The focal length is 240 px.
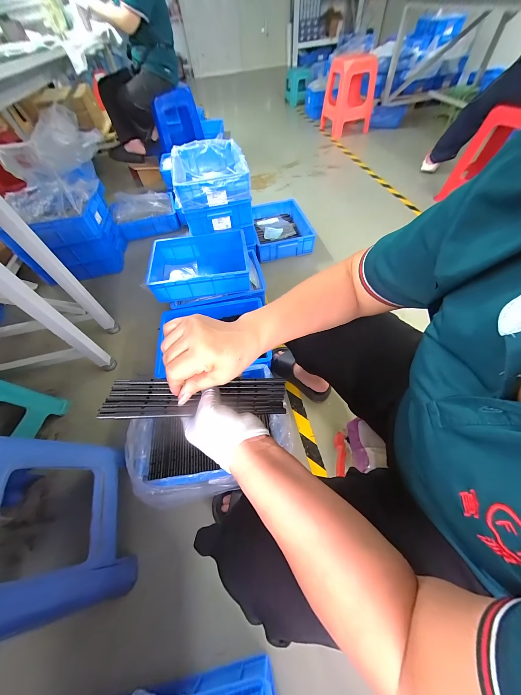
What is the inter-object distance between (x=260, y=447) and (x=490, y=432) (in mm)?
189

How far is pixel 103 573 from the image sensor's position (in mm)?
521

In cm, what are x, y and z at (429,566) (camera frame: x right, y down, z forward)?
(19.2, 24.8, 26.7)

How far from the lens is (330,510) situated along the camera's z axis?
22.4 centimetres

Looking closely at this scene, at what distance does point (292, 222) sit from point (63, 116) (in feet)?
5.467

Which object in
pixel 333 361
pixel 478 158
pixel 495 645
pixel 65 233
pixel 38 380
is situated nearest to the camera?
pixel 495 645

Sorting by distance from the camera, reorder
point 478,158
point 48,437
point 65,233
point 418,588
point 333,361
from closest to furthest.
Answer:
point 418,588 → point 333,361 → point 48,437 → point 65,233 → point 478,158

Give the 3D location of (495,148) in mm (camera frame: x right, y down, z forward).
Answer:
(1339, -1132, 1340)

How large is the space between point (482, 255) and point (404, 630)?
0.968 feet

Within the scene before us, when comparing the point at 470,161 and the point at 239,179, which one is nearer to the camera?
the point at 239,179

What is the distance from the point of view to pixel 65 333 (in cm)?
74.6

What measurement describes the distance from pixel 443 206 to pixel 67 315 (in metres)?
1.169

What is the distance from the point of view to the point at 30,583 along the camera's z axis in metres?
0.389

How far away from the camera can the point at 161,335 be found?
0.996m

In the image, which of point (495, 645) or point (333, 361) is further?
point (333, 361)

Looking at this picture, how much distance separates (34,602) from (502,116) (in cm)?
217.1

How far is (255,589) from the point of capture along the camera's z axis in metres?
0.233

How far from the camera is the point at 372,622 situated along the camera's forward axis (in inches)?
7.17

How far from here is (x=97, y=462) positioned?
593 millimetres

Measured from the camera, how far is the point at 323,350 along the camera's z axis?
0.489 meters

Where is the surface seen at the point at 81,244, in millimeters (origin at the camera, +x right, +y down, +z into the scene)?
(-985, -566, 1293)

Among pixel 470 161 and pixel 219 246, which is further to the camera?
pixel 470 161

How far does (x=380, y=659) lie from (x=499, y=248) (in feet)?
1.045
